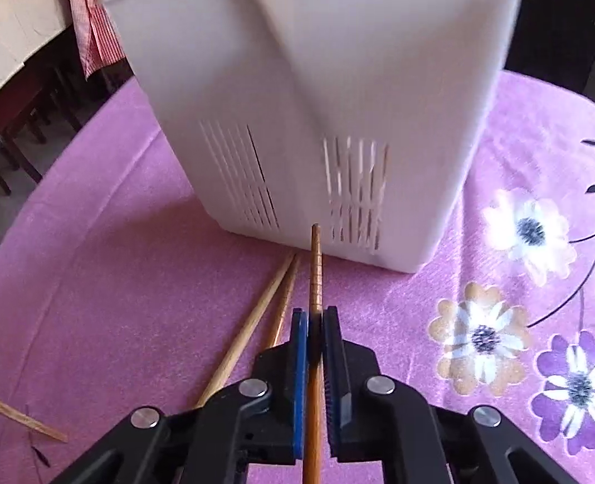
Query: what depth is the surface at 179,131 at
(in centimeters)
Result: About 14.8 centimeters
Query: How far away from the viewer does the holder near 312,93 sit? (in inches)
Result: About 4.2 inches
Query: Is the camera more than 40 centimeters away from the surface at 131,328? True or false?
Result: False
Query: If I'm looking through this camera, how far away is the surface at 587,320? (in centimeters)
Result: About 15.1 centimeters
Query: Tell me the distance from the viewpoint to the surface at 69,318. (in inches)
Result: About 7.8 inches
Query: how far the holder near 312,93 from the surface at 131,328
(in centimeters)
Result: About 17.1 centimeters
